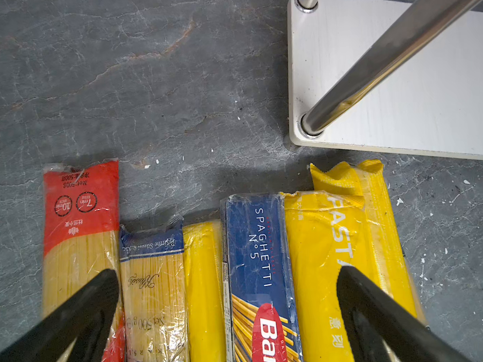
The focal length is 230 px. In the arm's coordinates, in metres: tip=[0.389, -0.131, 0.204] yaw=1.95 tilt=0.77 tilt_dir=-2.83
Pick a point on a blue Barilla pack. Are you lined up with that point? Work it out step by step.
Blue Barilla pack: pixel (261, 325)
Where the gripper would land if lowered vertically: (218, 250)
Offset right in the picture ≈ 0.039 m
Offset up in the picture ≈ -0.056 m
Picture right, in the arm's axes = (cos(yaw), sin(yaw)) = (cos(1.95), sin(1.95)) = (-0.370, 0.929)
Picture up, in the arm's axes = (-sin(yaw), cos(yaw)) = (-0.929, -0.370)
Move = offset right * picture right + offset up * picture up = 0.039 * (-0.370, 0.929) + (-0.056) * (-0.929, -0.370) = (0.038, 0.057) m
Target = tip + move = (0.389, -0.131) + (0.038, 0.057) = (0.427, -0.074) m
Distance to move = sqrt(0.038^2 + 0.057^2) = 0.069 m
Lined up (within 0.02 m)? 0.069 >= 0.02, so no
